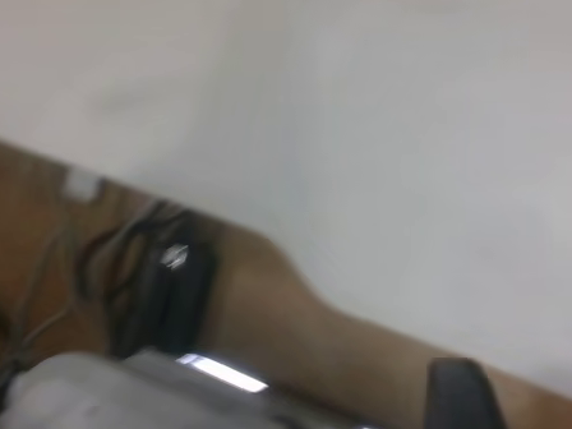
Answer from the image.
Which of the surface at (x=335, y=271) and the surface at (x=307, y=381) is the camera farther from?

the surface at (x=307, y=381)

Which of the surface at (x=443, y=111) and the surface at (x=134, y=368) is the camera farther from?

the surface at (x=134, y=368)

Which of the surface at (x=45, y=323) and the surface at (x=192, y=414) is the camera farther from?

the surface at (x=45, y=323)

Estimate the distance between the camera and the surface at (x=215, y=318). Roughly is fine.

141 cm

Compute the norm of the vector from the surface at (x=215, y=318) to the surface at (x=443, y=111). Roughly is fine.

104 cm

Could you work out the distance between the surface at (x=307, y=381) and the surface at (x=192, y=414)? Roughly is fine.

59 cm

